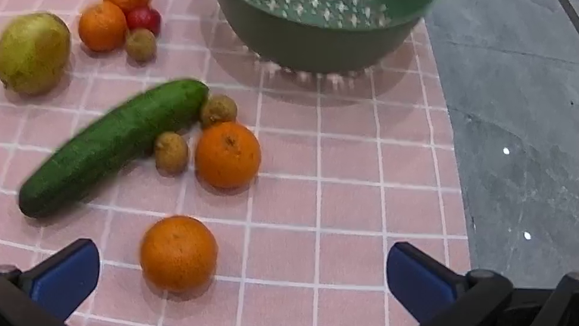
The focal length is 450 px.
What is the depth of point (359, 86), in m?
0.362
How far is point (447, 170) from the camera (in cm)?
31.9
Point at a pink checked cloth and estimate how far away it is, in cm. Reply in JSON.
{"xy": [358, 171], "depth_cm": 31.7}
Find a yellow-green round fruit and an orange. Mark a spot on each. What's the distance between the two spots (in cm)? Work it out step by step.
Yellow-green round fruit: pixel (34, 42), depth ≈ 30.5 cm
Orange: pixel (179, 249), depth ≈ 22.5 cm
Offset in the image plane ≈ 18.0 cm
Depth offset = 30.5 - 22.5 = 8.0 cm
Distance = sqrt(offset in the image plane^2 + depth offset^2) = sqrt(18.0^2 + 8.0^2) = 19.7 cm
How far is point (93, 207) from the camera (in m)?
0.285
